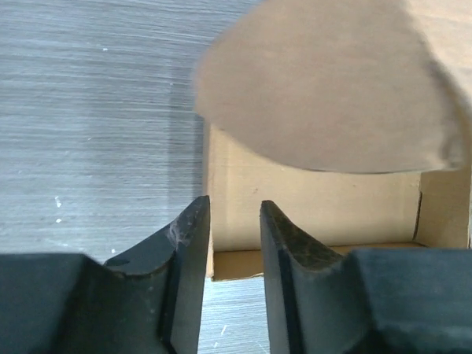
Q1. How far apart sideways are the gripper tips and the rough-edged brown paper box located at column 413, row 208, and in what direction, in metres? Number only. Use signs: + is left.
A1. -0.207

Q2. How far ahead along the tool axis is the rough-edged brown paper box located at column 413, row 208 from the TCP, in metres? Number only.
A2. 0.106

